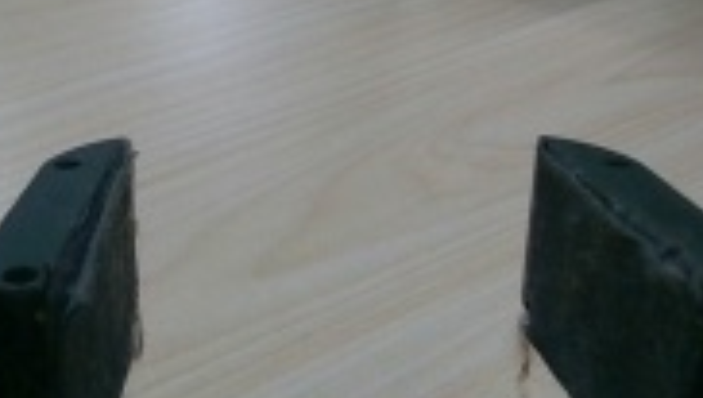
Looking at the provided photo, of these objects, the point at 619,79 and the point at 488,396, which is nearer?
the point at 488,396

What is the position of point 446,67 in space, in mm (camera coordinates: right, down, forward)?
(33, -47, 304)

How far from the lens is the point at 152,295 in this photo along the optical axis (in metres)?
0.194

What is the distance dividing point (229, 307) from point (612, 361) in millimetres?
119

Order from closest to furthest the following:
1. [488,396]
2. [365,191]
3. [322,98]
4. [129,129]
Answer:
1. [488,396]
2. [365,191]
3. [129,129]
4. [322,98]

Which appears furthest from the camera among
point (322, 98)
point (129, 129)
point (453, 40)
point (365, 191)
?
point (453, 40)

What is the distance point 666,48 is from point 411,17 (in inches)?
3.82

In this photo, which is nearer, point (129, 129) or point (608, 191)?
point (608, 191)

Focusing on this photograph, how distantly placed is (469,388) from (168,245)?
82 millimetres

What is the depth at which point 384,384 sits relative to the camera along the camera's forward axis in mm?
177

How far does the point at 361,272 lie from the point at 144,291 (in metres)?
0.052

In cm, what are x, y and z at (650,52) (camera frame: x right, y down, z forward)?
(11.1, -5.5, 32.2)

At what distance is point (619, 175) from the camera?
94mm

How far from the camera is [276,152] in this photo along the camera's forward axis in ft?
0.820

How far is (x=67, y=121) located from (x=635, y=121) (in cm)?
18.2

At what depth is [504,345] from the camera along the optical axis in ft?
0.619

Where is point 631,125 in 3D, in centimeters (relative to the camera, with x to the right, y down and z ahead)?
(8.8, -2.4, 27.4)

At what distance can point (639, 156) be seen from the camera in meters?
0.259

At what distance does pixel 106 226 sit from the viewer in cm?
8.6

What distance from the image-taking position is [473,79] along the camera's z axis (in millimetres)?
297

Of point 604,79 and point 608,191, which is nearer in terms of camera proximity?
point 608,191

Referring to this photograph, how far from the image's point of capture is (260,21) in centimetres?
33.3

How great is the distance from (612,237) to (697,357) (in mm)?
16
